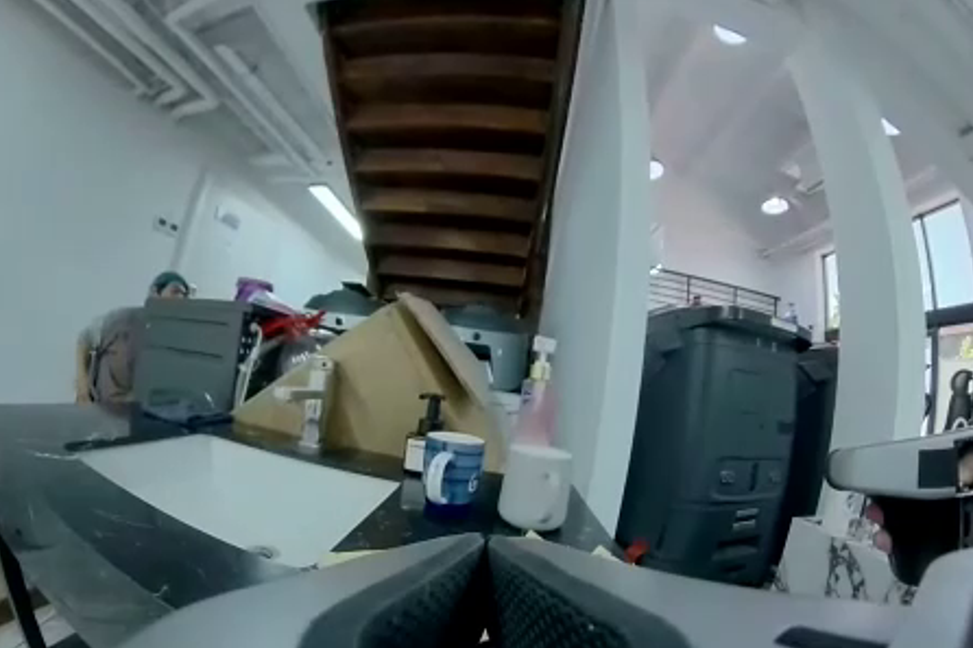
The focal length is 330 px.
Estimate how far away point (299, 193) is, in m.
2.84
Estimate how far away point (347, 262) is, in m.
3.82
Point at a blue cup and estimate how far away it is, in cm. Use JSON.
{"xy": [454, 459], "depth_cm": 37.6}
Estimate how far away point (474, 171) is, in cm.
173.7
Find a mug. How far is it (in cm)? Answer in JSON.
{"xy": [535, 489], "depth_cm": 35.8}
